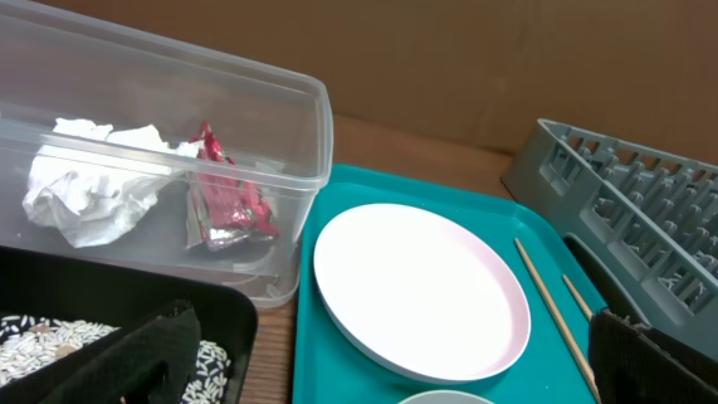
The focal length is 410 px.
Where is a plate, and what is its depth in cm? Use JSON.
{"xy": [424, 296], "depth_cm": 34.5}
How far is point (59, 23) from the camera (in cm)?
33.0
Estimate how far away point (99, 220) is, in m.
0.259
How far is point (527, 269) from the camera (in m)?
0.431
